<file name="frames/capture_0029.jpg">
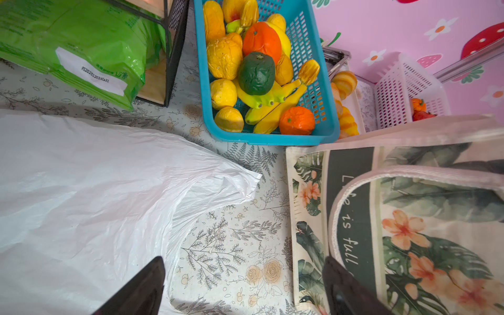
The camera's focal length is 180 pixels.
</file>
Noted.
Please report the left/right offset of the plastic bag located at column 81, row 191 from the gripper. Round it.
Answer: 9 in to the left
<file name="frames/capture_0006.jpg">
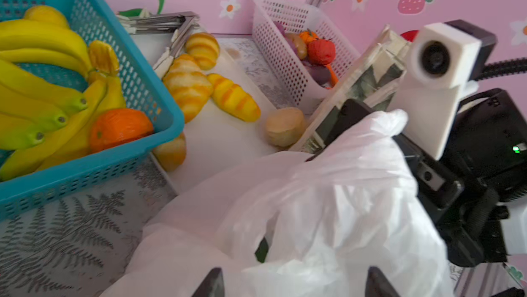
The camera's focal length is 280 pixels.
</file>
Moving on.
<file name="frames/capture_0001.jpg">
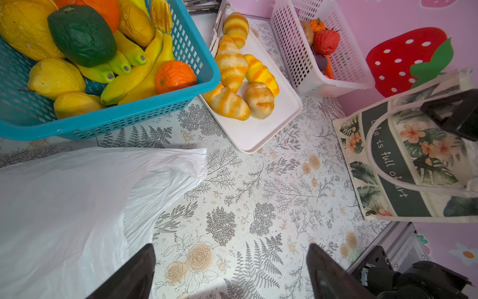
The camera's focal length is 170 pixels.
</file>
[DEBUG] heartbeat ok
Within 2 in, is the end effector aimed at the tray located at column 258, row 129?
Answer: nope
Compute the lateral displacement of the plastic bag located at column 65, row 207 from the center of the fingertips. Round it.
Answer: 9 in to the left
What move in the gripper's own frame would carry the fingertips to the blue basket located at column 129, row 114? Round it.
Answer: 5 in to the left, 2 in up, 6 in forward
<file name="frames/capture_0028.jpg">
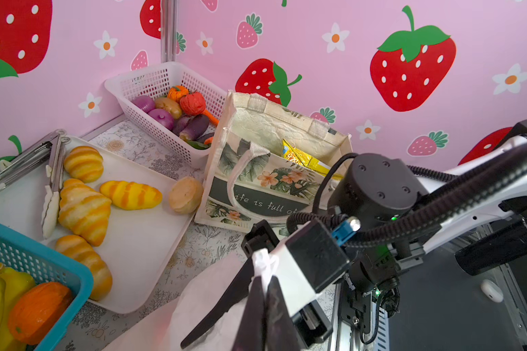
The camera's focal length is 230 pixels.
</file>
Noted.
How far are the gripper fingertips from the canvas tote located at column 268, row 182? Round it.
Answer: around 14 in
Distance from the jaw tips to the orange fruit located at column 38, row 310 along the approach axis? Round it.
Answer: around 5 in
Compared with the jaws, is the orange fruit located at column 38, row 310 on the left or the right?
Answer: left
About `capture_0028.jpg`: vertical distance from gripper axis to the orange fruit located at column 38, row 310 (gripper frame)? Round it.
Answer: 8 in down
